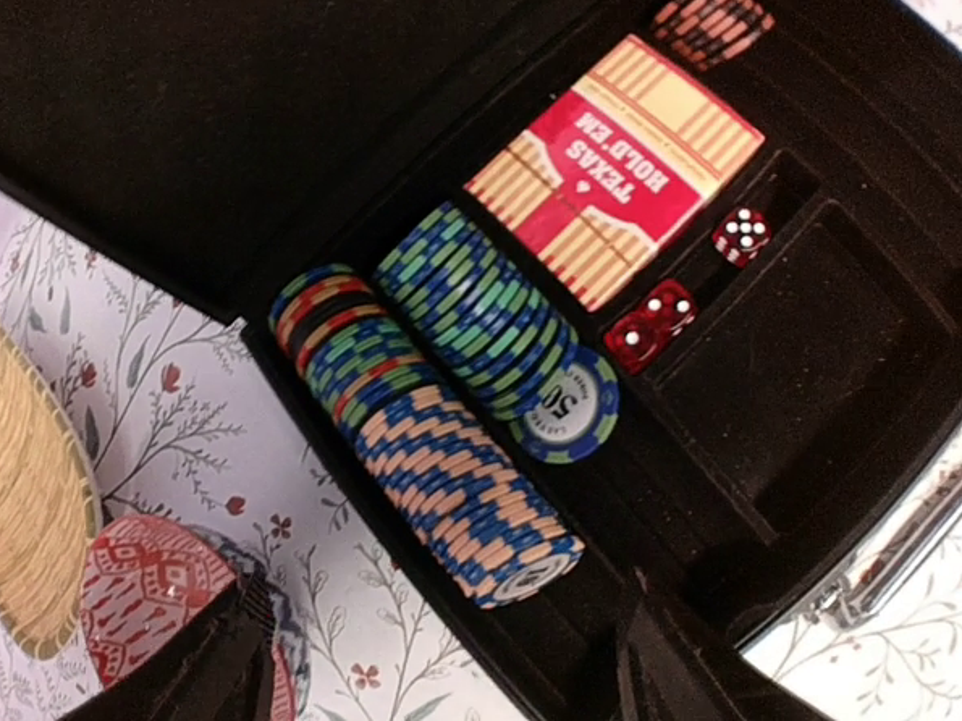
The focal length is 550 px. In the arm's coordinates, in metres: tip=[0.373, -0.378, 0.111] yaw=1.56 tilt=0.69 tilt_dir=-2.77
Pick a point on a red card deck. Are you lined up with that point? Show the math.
Red card deck: pixel (618, 164)
Going straight down, the gripper lands at: (509, 541)
Error right in the picture: about 0.039 m
Error up in the picture: about 0.121 m
Picture right, in the arm's axes = (cos(yaw), sin(yaw)) = (cos(1.56), sin(1.56)) = (0.011, 1.000)
Picture up, in the arm's axes = (-sin(yaw), cos(yaw)) = (-1.000, 0.011)
Move = error right * picture right + error up * picture up = 0.039 * (0.011, 1.000) + 0.121 * (-1.000, 0.011) = (-0.121, 0.040) m
New position = tip + move = (0.373, -0.378) + (-0.121, 0.040) = (0.252, -0.338) m
Length of the move = sqrt((-0.121)^2 + 0.040^2) = 0.127 m
Lined up (within 0.02 m)? 0.127 >= 0.02, so no
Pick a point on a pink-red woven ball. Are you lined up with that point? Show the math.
Pink-red woven ball: pixel (157, 592)
Going straight down, the gripper lands at: (509, 541)
Error right in the picture: about -0.168 m
Error up in the picture: about -0.048 m
Picture right, in the arm's axes = (cos(yaw), sin(yaw)) = (cos(1.56), sin(1.56)) = (0.011, 1.000)
Picture up, in the arm's axes = (-sin(yaw), cos(yaw)) = (-1.000, 0.011)
Move = error right * picture right + error up * picture up = -0.168 * (0.011, 1.000) + (-0.048) * (-1.000, 0.011) = (0.046, -0.169) m
New position = tip + move = (0.373, -0.378) + (0.046, -0.169) = (0.419, -0.547) m
Length of the move = sqrt(0.046^2 + (-0.169)^2) = 0.175 m
Lined up (within 0.02 m)? 0.175 >= 0.02, so no
